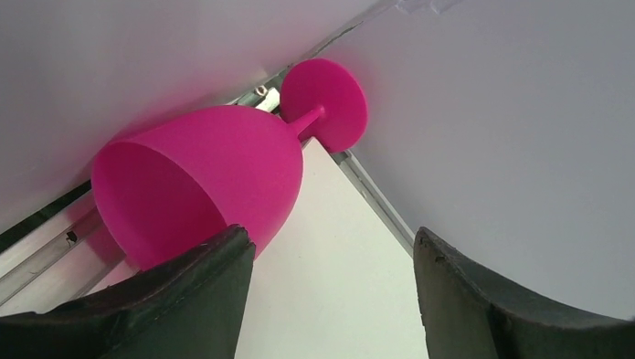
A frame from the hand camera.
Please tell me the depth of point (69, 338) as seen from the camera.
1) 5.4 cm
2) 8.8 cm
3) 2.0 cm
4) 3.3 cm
1
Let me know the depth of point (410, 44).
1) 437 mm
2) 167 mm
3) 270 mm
3
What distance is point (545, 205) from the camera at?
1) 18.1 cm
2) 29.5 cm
2
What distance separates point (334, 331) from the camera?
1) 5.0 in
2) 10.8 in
2
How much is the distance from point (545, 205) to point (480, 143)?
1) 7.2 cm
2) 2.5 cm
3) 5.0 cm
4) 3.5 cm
1
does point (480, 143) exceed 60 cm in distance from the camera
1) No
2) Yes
1
